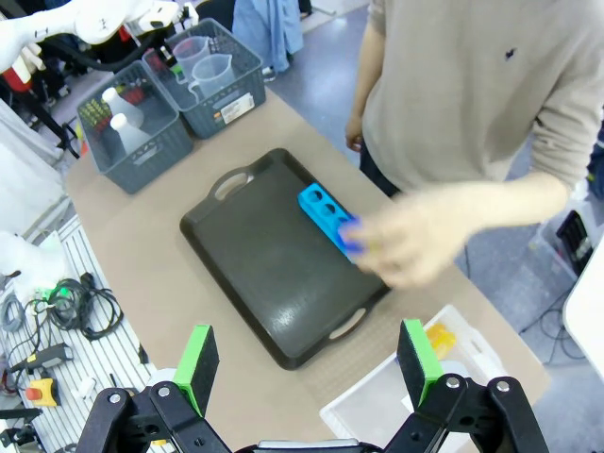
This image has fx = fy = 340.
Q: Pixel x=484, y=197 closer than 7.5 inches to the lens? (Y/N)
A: N
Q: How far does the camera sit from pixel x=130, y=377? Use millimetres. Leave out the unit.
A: 739
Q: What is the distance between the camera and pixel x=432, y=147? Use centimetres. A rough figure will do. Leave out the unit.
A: 59
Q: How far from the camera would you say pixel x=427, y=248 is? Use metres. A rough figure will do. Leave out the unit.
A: 0.35
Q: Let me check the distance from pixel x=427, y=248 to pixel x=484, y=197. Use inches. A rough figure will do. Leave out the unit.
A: 4
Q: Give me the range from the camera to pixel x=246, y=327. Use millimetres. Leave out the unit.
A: 636
